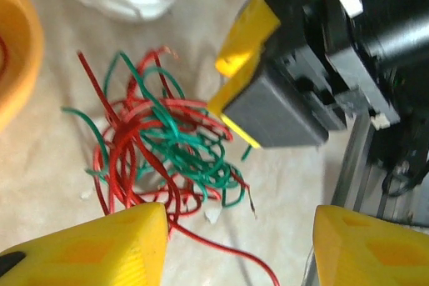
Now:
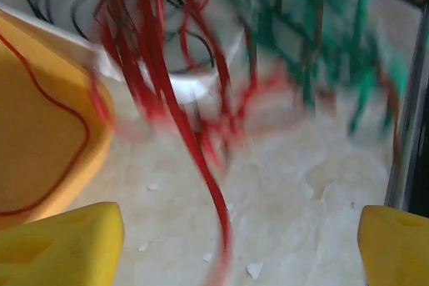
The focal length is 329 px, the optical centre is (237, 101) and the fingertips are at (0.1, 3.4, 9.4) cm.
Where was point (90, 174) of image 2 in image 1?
[16, 109]
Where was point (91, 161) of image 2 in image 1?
[15, 92]
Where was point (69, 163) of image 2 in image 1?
out of view
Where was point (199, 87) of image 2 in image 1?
[150, 6]
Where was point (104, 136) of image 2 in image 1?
[30, 61]
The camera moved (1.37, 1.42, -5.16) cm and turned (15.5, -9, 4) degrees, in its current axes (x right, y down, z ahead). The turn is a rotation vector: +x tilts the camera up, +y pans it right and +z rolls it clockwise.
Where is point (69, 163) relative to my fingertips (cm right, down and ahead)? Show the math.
Match in image 1: out of view, so can't triangulate
Depth ≈ 28.9 cm
Right of the camera ≈ -14.9 cm
Down from the camera ≈ 5.5 cm
From the fingertips = (right, down, depth) − fingertips = (-14.9, 5.5, 28.9) − (0.1, 3.4, 9.4) = (-15.0, 2.1, 19.5) cm
Between the fingers? no
